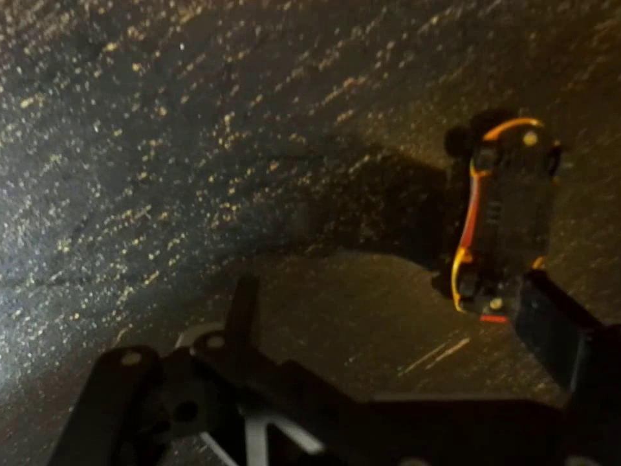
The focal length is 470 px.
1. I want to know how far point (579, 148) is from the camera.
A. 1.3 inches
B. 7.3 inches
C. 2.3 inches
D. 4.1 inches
B
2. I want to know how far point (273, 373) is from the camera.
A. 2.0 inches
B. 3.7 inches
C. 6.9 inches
B
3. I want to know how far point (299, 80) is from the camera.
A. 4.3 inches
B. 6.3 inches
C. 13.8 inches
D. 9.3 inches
B
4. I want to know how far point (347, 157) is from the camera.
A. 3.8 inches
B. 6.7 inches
B
